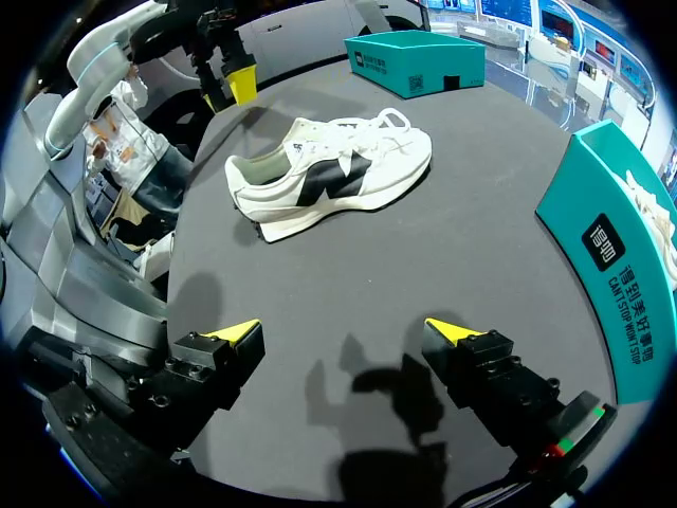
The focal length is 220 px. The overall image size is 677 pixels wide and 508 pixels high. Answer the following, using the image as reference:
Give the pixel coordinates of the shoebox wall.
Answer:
(614, 259)

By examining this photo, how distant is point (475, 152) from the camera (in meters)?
0.31

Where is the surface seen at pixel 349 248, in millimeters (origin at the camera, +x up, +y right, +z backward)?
(-5, 11, -281)

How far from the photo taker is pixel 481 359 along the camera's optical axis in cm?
6.3

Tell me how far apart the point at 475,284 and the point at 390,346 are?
4.59 inches

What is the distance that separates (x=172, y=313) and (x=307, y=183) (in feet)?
1.06

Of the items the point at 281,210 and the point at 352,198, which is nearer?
the point at 281,210

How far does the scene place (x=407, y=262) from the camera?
251 millimetres

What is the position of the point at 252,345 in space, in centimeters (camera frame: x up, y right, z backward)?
(-4.7, -4.1, -9.2)

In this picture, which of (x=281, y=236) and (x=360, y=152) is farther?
(x=281, y=236)

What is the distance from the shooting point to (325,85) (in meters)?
0.63

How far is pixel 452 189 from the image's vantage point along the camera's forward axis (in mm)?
287

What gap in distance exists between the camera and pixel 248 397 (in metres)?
0.21

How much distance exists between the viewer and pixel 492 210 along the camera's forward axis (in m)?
0.25

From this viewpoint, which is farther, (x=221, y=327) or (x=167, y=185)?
(x=167, y=185)

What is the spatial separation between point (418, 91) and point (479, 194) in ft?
1.14

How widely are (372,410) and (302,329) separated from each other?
12.0cm

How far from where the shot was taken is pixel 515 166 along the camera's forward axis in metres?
0.28
